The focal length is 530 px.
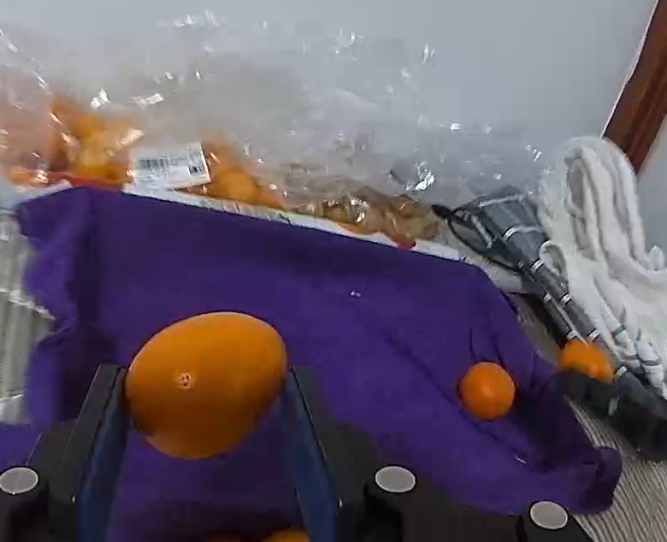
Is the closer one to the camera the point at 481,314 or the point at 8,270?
the point at 8,270

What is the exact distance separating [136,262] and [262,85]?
194 mm

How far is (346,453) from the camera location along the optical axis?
90 millimetres

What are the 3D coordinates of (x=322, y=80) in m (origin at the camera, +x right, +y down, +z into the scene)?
(-0.004, -0.160, 0.427)

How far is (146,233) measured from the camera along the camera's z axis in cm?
30.9

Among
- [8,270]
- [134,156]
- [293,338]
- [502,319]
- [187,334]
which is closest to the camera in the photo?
[187,334]

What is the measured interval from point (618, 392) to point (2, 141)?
0.383m

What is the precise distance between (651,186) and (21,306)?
79.9 centimetres

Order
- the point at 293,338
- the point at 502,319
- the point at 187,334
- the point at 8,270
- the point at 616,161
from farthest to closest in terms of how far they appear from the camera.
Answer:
1. the point at 616,161
2. the point at 502,319
3. the point at 293,338
4. the point at 8,270
5. the point at 187,334

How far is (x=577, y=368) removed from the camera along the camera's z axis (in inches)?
10.04

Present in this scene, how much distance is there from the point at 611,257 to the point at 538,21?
0.289m

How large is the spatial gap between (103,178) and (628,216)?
1.555 ft

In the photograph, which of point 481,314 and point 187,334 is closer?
point 187,334

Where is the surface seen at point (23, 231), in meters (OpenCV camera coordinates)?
(-0.179, -0.022, 0.267)

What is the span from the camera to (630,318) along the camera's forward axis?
43.8 cm

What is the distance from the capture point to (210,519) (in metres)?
0.182

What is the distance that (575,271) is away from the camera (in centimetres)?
45.9

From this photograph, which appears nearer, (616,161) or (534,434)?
(534,434)

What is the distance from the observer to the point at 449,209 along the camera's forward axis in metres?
0.543

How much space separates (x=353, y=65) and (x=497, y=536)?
0.408m

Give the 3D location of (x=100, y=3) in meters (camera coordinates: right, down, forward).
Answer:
(-0.182, -0.223, 0.362)

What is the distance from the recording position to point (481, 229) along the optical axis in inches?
20.84

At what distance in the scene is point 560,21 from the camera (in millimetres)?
559
